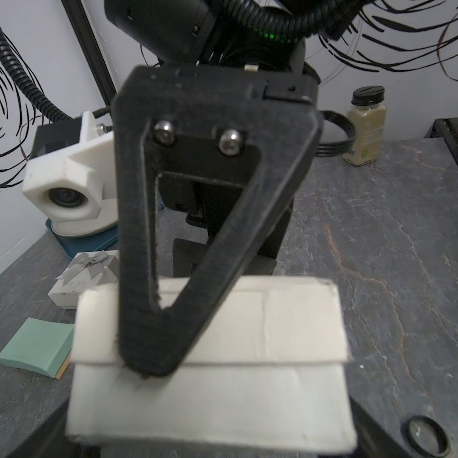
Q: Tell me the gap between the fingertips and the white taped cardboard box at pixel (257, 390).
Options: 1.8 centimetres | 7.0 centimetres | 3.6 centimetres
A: 3.6 centimetres
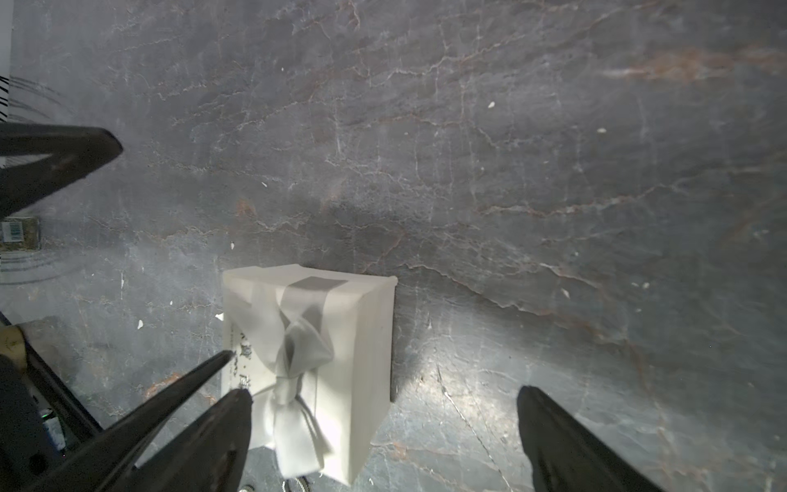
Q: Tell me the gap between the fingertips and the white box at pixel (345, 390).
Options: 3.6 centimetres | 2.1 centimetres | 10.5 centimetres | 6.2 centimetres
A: 2.1 centimetres
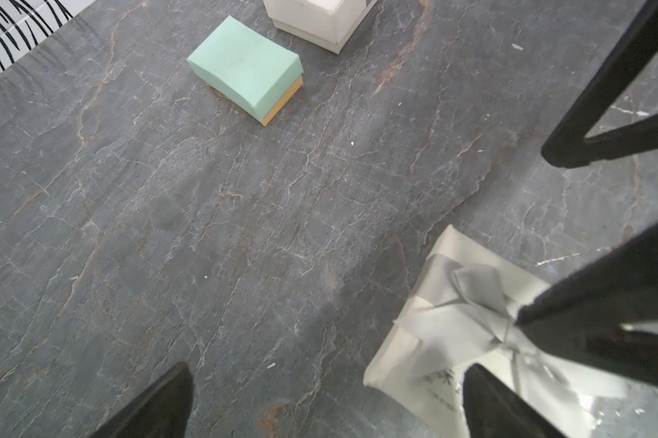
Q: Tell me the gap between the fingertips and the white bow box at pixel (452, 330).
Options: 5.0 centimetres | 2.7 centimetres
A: 5.0 centimetres
